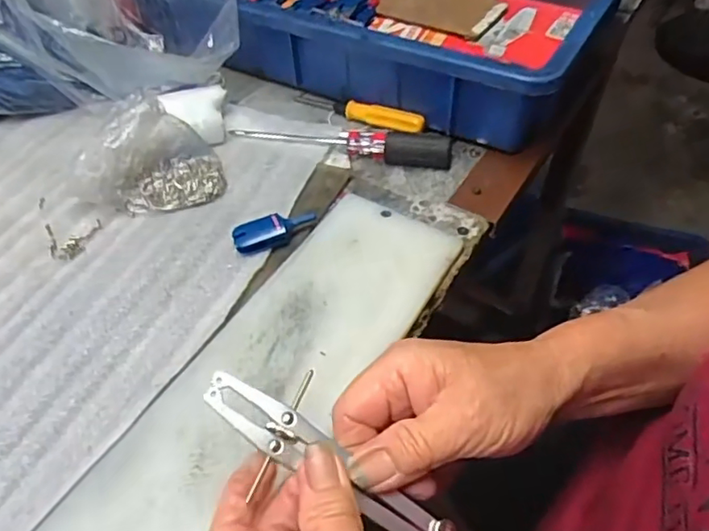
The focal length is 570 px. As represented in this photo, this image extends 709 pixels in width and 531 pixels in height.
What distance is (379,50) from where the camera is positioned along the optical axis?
427 millimetres

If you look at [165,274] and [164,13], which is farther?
[164,13]

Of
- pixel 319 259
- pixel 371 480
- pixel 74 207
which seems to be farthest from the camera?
pixel 74 207

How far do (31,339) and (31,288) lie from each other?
0.043m

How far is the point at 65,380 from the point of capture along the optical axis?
316mm

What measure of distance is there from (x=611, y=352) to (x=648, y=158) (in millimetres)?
1498

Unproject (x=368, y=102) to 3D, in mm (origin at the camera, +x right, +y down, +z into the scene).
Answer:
(11, -137, 477)

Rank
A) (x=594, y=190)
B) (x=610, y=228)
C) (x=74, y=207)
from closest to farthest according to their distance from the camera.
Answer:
(x=74, y=207)
(x=610, y=228)
(x=594, y=190)

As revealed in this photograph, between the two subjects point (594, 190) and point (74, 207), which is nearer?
point (74, 207)

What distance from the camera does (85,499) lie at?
266 mm

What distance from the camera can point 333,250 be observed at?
1.227ft

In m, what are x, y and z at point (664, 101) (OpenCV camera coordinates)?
(0.888, -0.471, 1.670)

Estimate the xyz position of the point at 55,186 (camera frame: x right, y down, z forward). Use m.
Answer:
(-0.232, -0.061, 0.430)

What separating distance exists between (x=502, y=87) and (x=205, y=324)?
0.255m

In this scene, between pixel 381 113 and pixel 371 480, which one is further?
pixel 381 113

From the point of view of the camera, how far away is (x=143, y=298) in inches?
14.00

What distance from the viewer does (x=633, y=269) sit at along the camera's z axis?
124.4cm

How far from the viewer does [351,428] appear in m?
0.241

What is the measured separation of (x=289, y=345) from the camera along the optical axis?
321 mm

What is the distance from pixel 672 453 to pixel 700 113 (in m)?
1.725

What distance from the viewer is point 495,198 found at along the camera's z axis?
41.5 centimetres

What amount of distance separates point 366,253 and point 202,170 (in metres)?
0.145

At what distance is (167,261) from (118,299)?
4.1cm
